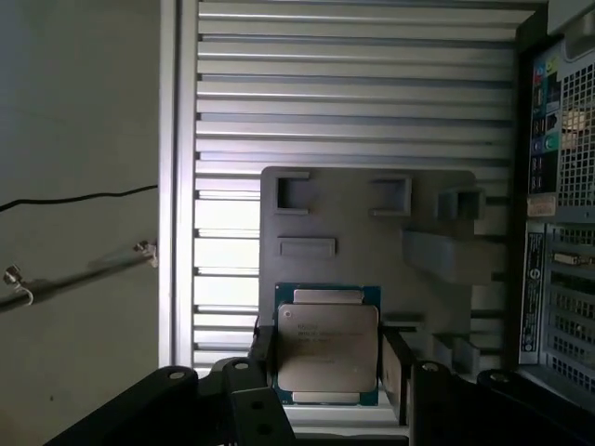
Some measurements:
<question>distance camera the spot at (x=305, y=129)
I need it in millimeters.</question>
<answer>about 374 millimeters</answer>
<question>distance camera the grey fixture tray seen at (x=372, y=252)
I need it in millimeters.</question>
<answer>about 372 millimeters</answer>
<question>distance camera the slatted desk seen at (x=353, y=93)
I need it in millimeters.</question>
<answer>about 372 millimeters</answer>
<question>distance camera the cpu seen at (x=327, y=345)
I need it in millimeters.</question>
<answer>about 156 millimeters</answer>
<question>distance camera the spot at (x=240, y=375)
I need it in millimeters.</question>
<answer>about 109 millimeters</answer>
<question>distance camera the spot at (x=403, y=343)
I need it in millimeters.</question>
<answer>about 144 millimeters</answer>
